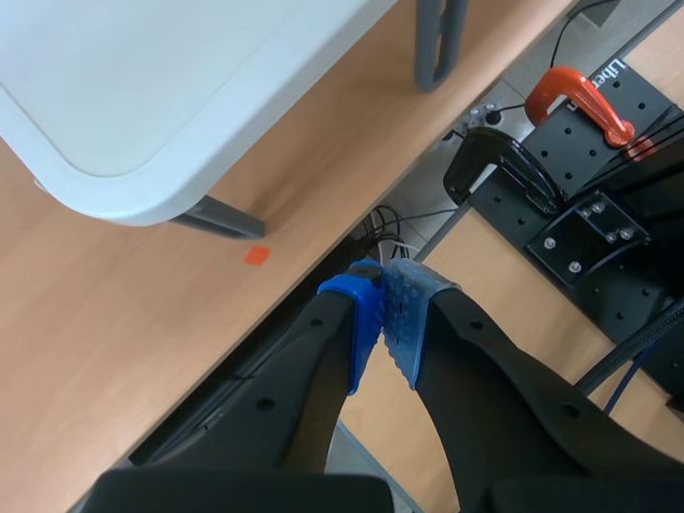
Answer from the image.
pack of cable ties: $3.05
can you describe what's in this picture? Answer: a gripper with blue-tipped fingers hangs over the gap between two wooden tables, with a white plastic item on grey legs on one side and black robot hardware with an orange clamp on the other.
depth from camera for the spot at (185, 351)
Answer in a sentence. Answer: The camera is separated from the spot at (185, 351) by 45.5 centimeters.
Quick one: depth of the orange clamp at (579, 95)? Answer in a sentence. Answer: The orange clamp at (579, 95) has a depth from the camera of 38.2 centimeters.
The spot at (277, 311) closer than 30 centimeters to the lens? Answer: no
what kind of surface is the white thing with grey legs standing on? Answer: a light wooden tabletop
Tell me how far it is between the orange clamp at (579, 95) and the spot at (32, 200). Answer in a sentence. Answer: The Euclidean distance from the orange clamp at (579, 95) to the spot at (32, 200) measures 59.3 centimeters.
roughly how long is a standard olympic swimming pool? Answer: an olympic swimming pool is 50 metres long.
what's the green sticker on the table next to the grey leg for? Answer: the small sticker-like mark by the grey leg is orange, not green.
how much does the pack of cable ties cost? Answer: the pack of cable ties costs $3.05.
